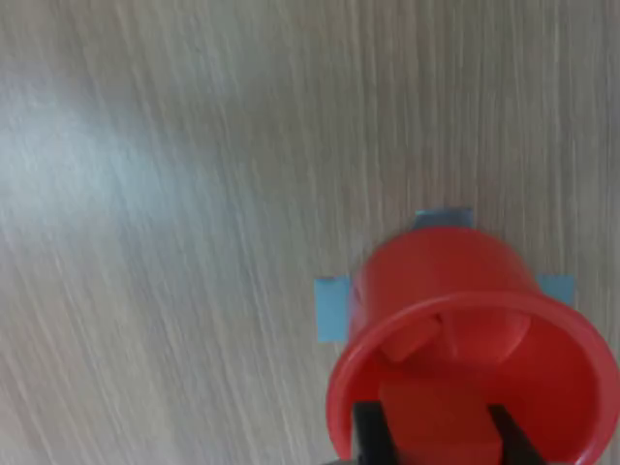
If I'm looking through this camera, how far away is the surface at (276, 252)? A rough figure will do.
I'd say 26 centimeters.

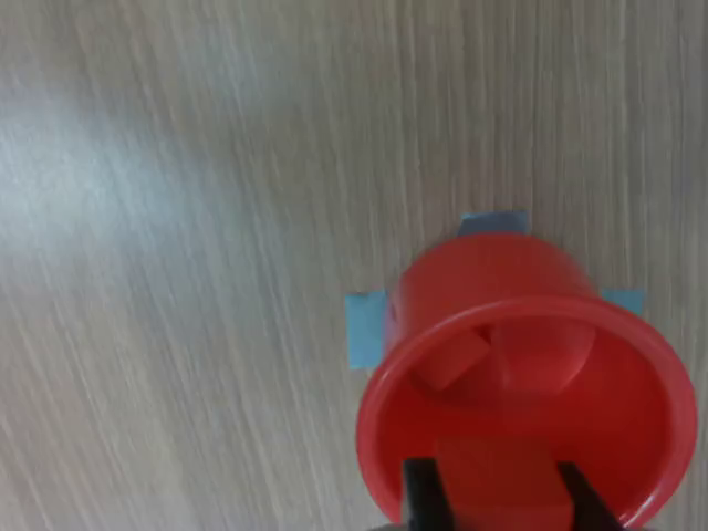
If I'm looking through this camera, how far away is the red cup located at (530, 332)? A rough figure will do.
I'd say 26 centimeters.

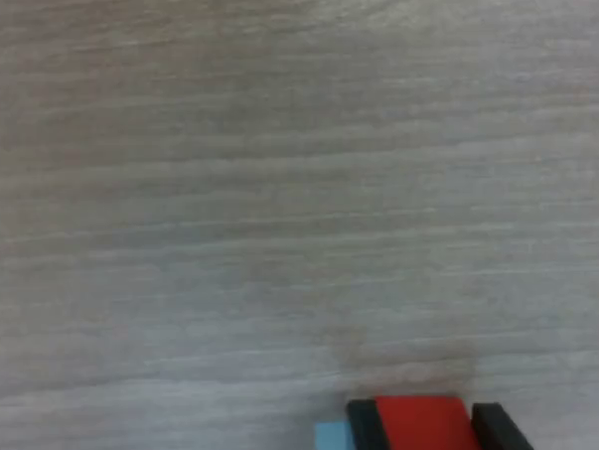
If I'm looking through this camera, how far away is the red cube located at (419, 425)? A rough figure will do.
I'd say 16 centimeters.

